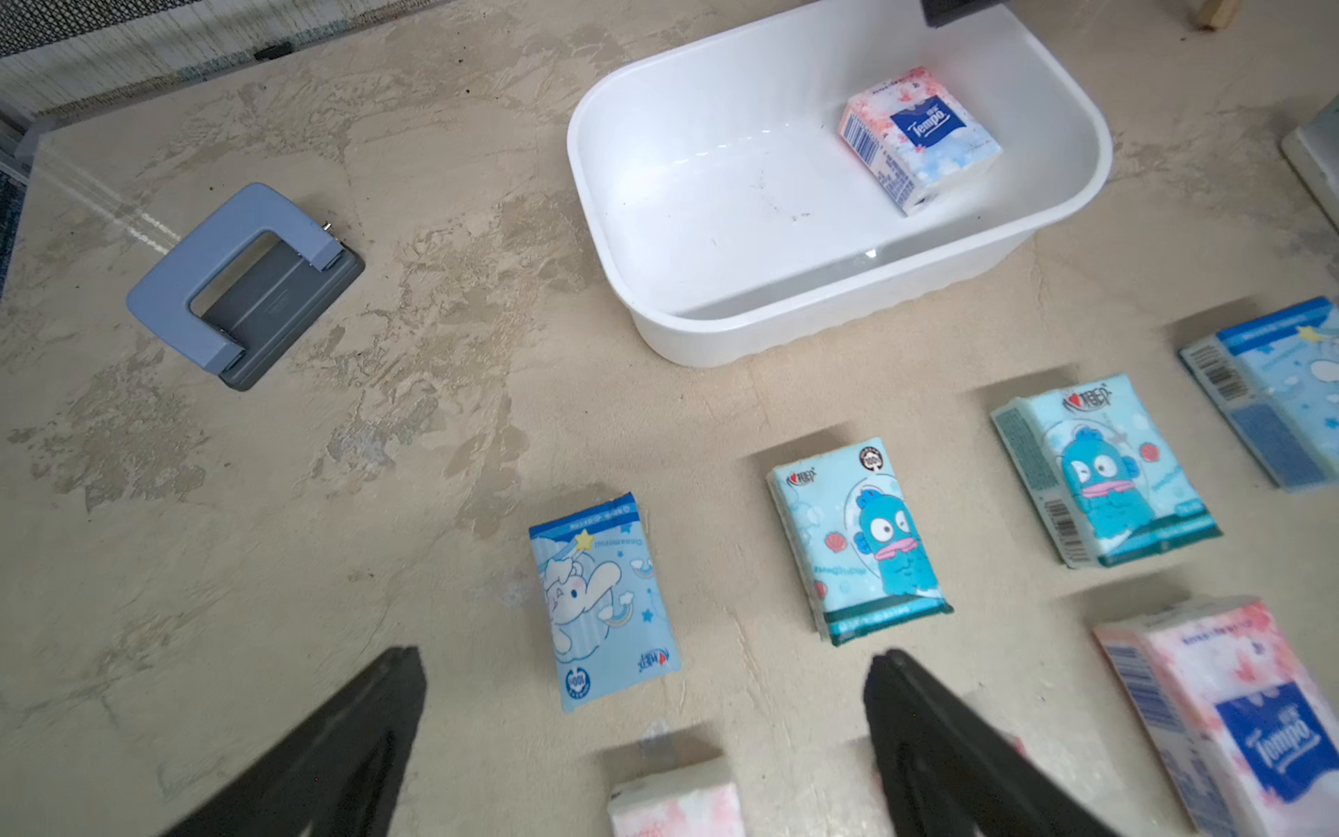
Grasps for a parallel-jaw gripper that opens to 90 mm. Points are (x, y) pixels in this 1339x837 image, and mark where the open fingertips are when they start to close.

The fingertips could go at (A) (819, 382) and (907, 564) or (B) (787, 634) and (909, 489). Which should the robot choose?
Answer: B

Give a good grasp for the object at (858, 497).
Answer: [[770, 564], [918, 518]]

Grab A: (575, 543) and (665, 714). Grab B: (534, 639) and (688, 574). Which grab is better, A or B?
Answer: B

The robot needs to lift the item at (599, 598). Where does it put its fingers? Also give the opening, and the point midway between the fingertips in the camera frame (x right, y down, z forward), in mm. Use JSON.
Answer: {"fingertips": [[536, 620], [680, 568]], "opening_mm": 71, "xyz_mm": [-18, 83, 219]}

